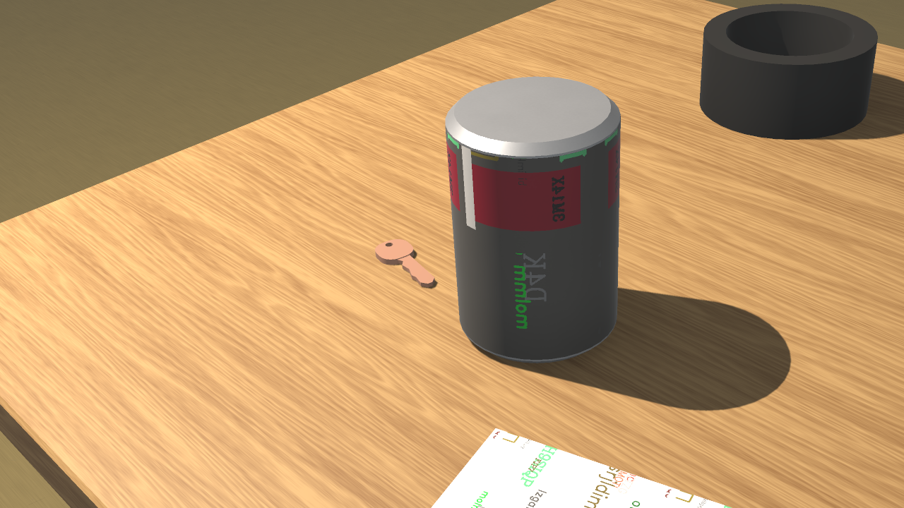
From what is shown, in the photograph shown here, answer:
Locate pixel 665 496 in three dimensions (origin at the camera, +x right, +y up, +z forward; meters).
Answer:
(0.077, -0.088, 0.403)

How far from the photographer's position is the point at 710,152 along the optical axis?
26.03 inches

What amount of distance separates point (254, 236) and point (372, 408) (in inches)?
6.63

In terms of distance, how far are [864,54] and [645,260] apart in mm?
207

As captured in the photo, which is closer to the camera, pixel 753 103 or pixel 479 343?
pixel 479 343

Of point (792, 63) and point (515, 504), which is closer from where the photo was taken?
point (515, 504)

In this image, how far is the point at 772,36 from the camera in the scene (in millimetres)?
727

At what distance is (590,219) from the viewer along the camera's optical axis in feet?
1.518

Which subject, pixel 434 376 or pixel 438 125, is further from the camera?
pixel 438 125

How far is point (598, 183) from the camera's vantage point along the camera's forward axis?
1.500 ft

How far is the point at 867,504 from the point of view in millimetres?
414

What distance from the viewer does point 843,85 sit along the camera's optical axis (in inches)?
25.74

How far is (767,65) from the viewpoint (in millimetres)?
648

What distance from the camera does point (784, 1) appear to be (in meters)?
2.700

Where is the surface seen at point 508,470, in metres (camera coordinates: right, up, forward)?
(0.021, -0.082, 0.420)

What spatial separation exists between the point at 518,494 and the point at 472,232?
11.8cm

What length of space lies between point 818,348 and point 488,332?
0.483 ft

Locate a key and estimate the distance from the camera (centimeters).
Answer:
[404,257], 57.7 centimeters
